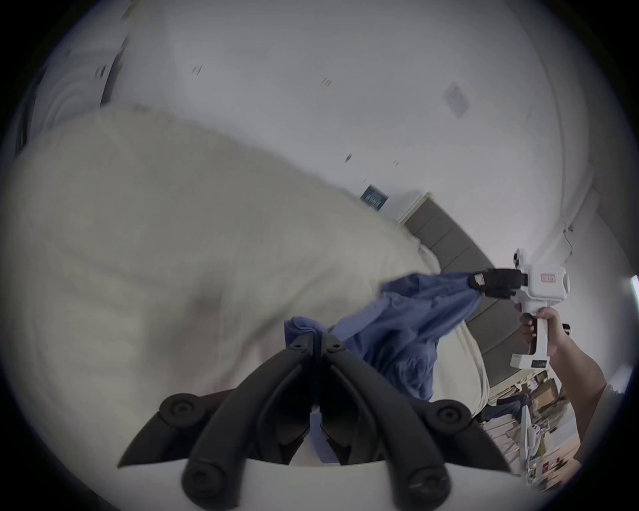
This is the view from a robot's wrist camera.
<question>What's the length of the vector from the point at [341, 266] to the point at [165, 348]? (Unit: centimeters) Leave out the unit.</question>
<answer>40.3</answer>
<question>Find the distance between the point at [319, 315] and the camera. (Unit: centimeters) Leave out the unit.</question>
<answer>33.1</answer>
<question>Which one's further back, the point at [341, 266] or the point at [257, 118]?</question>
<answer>point at [257, 118]</answer>
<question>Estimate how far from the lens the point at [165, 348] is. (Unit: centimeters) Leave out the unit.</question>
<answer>15.5</answer>
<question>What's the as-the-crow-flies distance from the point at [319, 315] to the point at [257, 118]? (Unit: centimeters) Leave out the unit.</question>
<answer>94.4</answer>
